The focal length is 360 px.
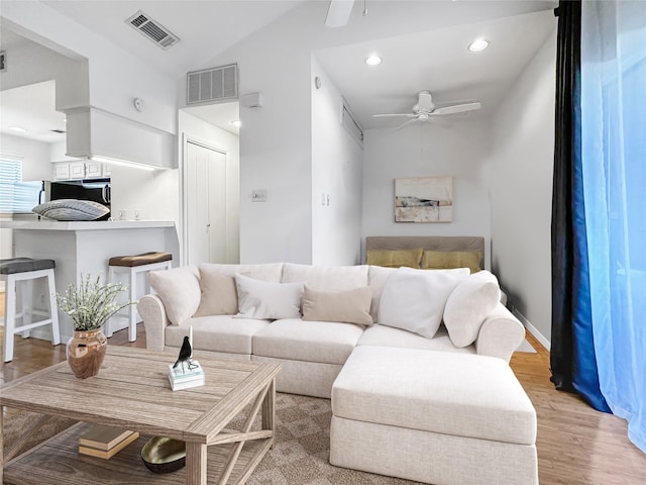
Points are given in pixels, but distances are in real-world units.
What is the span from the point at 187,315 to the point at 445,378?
1.72 m

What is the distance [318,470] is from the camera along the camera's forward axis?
1514 millimetres

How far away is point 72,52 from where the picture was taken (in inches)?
119

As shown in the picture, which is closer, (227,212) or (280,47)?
(280,47)

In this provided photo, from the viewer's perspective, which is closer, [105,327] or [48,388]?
[48,388]

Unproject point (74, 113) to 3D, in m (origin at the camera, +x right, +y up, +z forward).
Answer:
(-2.27, 1.17, 3.28)

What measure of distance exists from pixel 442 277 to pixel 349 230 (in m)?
2.99

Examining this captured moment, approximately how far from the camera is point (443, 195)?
5723mm

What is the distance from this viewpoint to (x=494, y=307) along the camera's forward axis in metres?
1.94

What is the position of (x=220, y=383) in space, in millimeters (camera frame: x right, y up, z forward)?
(-417, -573, 1465)

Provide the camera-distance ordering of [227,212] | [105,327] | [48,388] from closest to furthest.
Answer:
[48,388], [105,327], [227,212]

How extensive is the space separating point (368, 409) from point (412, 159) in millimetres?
5027

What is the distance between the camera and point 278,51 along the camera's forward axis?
11.9ft

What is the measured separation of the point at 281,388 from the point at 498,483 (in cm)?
125

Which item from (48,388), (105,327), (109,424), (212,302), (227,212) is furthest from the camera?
(227,212)

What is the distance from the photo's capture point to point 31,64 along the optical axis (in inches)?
138

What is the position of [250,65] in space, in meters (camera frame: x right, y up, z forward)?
(-0.75, 1.84, 3.73)

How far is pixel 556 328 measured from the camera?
242cm

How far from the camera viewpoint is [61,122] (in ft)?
17.1

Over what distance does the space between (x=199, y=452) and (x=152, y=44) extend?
12.3 feet

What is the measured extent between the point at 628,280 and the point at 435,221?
159 inches

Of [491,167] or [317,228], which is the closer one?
[317,228]

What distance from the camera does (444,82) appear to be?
4.21 metres
